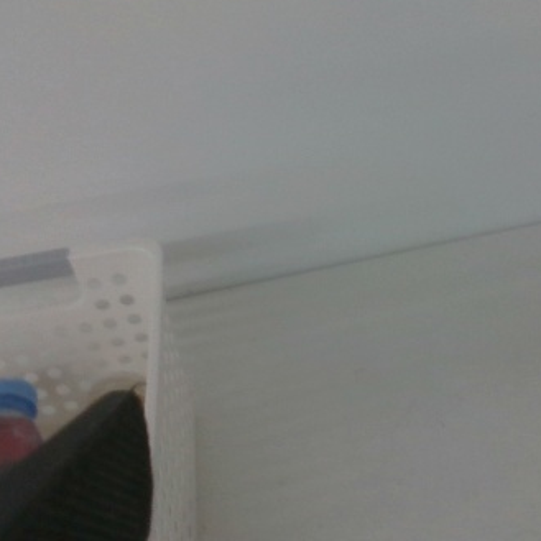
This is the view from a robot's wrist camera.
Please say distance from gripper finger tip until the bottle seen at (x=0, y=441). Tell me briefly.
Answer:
About 37.5 centimeters.
